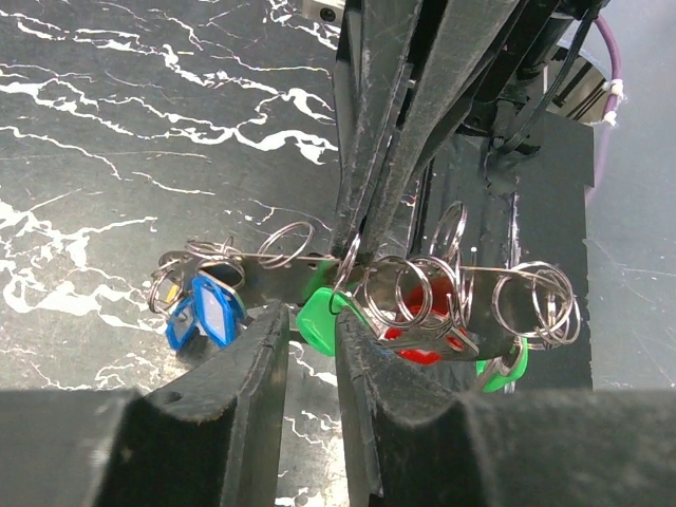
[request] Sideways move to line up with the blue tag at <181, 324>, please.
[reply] 6.8 cm left
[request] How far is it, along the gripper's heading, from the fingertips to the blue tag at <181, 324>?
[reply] 4.3 cm
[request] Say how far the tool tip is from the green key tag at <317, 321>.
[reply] 0.4 cm
